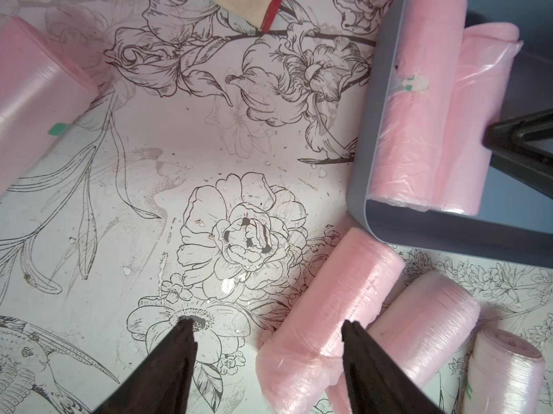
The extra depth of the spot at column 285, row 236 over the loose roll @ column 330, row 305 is 30 mm.
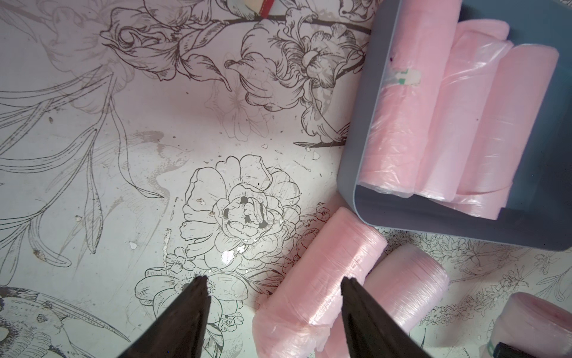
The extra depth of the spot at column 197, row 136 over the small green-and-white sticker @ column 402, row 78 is 26 mm.
